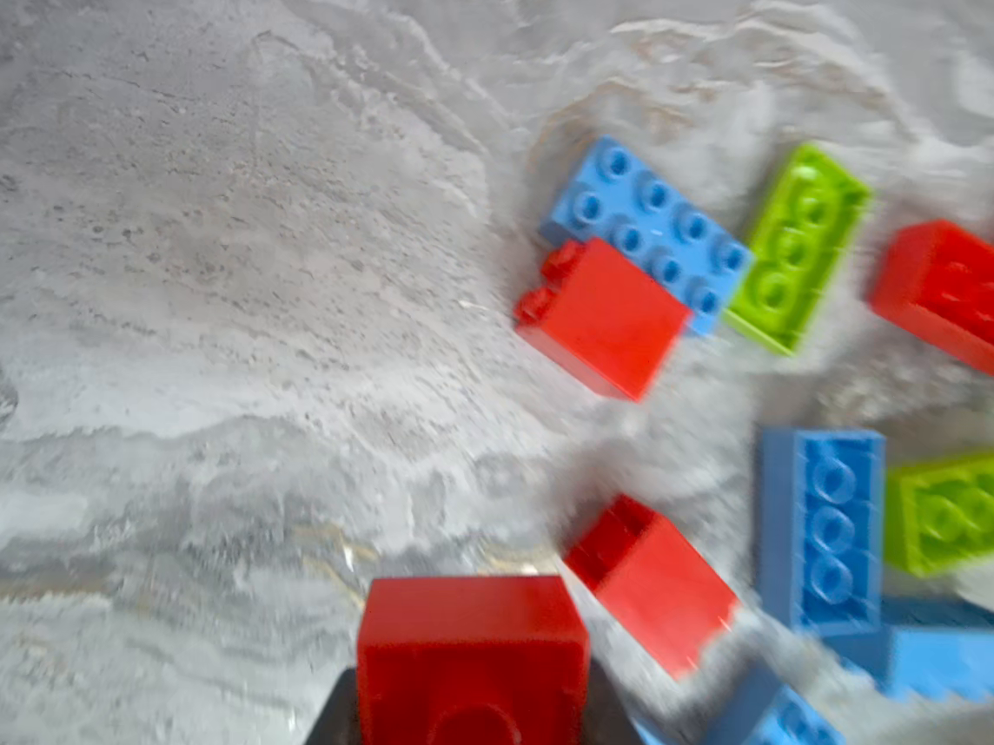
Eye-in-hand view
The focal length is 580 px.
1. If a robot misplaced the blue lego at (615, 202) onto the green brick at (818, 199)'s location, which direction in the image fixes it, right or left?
left
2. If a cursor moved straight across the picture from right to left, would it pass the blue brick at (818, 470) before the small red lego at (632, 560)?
yes
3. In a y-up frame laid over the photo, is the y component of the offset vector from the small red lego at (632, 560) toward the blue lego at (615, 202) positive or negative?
positive
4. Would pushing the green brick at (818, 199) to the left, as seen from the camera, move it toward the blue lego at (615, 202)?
yes
